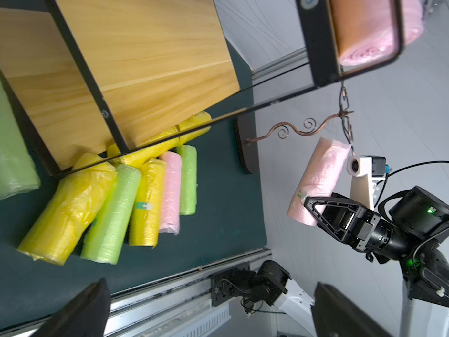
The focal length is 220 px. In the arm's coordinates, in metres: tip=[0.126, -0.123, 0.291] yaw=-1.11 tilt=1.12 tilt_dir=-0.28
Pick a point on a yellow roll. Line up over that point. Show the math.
Yellow roll: pixel (50, 239)
Where the gripper would land: (16, 258)
Gap right in the picture ≈ 0.016 m
Gap up in the picture ≈ 0.020 m
Picture right, in the arm's axes = (cos(yaw), sin(yaw)) = (cos(-1.11), sin(-1.11)) = (0.445, -0.896)
Picture up, in the arm's axes = (-sin(yaw), cos(yaw)) = (0.896, 0.445)
Move = gap right × picture right + gap up × picture up = 0.016 × (0.445, -0.896) + 0.020 × (0.896, 0.445) = (0.025, -0.005) m
Goal = tip + move = (0.126, -0.123) + (0.025, -0.005) = (0.151, -0.128) m
Length of the move = √(0.025² + (-0.005)²) = 0.025 m
Lined up to begin with (within 0.02 m)? 0.025 ≥ 0.02, so no
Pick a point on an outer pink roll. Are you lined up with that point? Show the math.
Outer pink roll: pixel (330, 154)
Where the gripper would land: (16, 258)
Gap right in the picture ≈ 0.296 m
Gap up in the picture ≈ 0.140 m
Picture right, in the arm's axes = (cos(yaw), sin(yaw)) = (cos(-1.11), sin(-1.11)) = (0.445, -0.896)
Picture up, in the arm's axes = (-sin(yaw), cos(yaw)) = (0.896, 0.445)
Move = gap right × picture right + gap up × picture up = 0.296 × (0.445, -0.896) + 0.140 × (0.896, 0.445) = (0.257, -0.203) m
Goal = tip + move = (0.126, -0.123) + (0.257, -0.203) = (0.383, -0.326) m
Length of the move = √(0.257² + (-0.203)²) = 0.328 m
Lined up (within 0.02 m)? 0.328 ≥ 0.02, so no
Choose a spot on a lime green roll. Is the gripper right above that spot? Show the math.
Lime green roll: pixel (104, 238)
Where the gripper would land: (16, 258)
Gap right in the picture ≈ 0.083 m
Gap up in the picture ≈ 0.020 m
Picture right, in the arm's axes = (cos(yaw), sin(yaw)) = (cos(-1.11), sin(-1.11)) = (0.445, -0.896)
Picture up, in the arm's axes = (-sin(yaw), cos(yaw)) = (0.896, 0.445)
Move = gap right × picture right + gap up × picture up = 0.083 × (0.445, -0.896) + 0.020 × (0.896, 0.445) = (0.055, -0.065) m
Goal = tip + move = (0.126, -0.123) + (0.055, -0.065) = (0.181, -0.188) m
Length of the move = √(0.055² + (-0.065)²) = 0.085 m
Lined up (within 0.02 m)? 0.085 ≥ 0.02, so no
